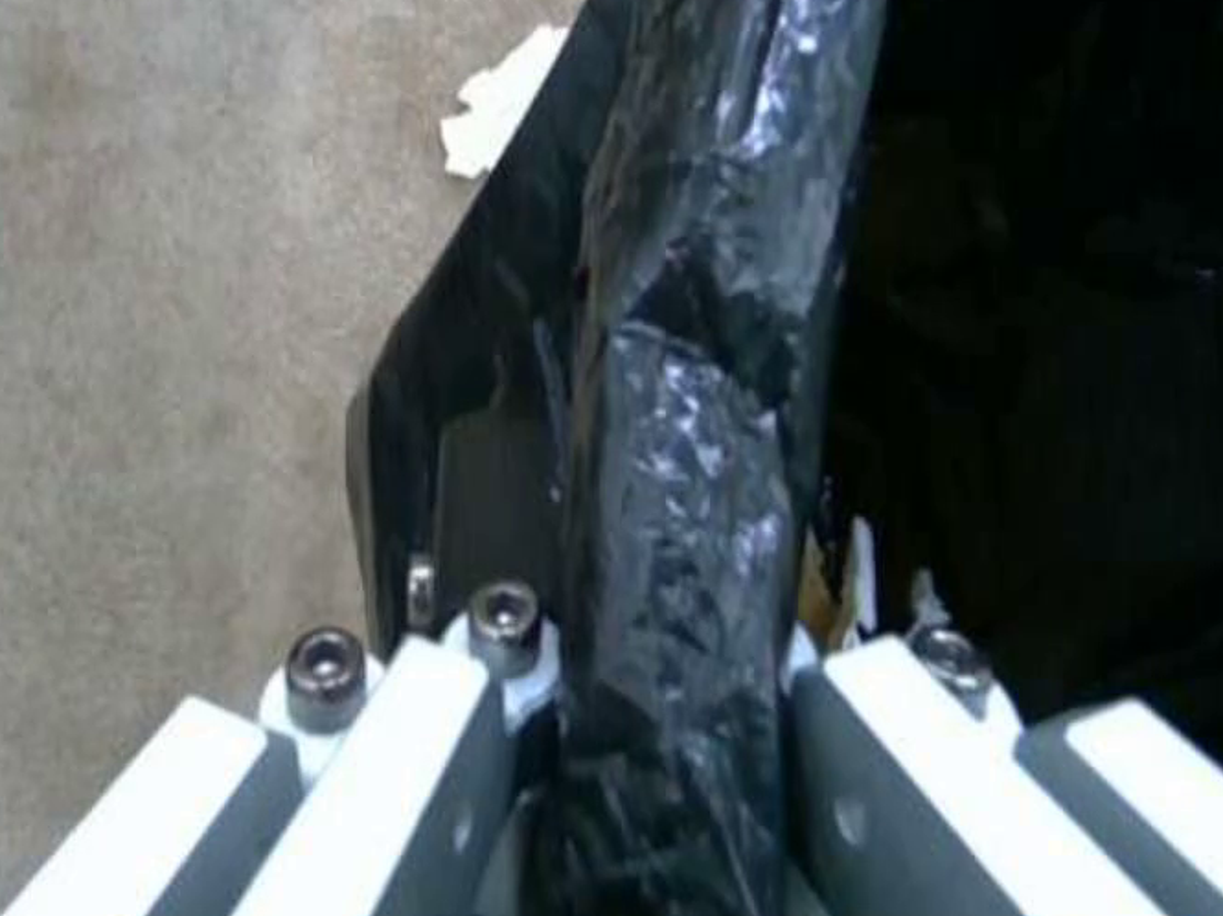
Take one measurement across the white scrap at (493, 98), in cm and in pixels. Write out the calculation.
True size ≈ 10.7 cm
Edge pixels: (452, 173), (530, 33)
Size in the image = √((530 − 452)² + (173 − 33)²) = 160 px
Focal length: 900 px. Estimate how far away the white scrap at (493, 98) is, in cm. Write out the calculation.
Depth = focal length × true size / size in the image = 900 × 10.7 / 160 = 60.2 cm
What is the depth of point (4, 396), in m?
0.497
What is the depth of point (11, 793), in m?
0.442
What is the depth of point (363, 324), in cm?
56.1
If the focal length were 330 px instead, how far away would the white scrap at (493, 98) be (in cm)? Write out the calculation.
Depth = focal length × true size / size in the image = 330 × 10.7 / 160 = 22.1 cm
